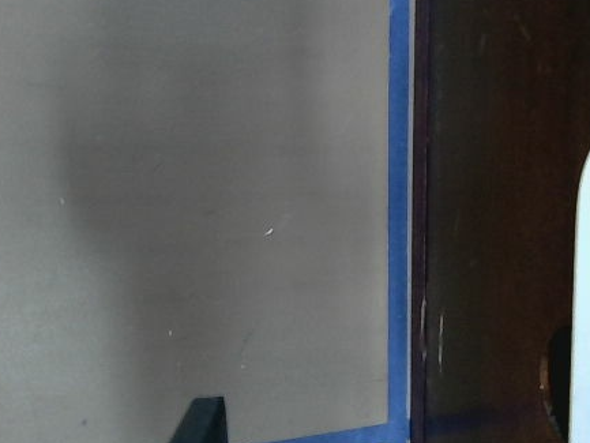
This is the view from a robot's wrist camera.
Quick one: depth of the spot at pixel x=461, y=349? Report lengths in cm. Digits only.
25.5
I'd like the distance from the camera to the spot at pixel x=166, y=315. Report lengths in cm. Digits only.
27.1
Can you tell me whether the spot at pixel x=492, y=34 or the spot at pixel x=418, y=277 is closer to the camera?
spot at pixel x=492, y=34
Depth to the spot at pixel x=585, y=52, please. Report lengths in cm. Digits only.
17.9
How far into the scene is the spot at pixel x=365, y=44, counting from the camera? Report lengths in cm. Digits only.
27.5
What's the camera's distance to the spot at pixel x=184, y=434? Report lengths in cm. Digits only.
12.7
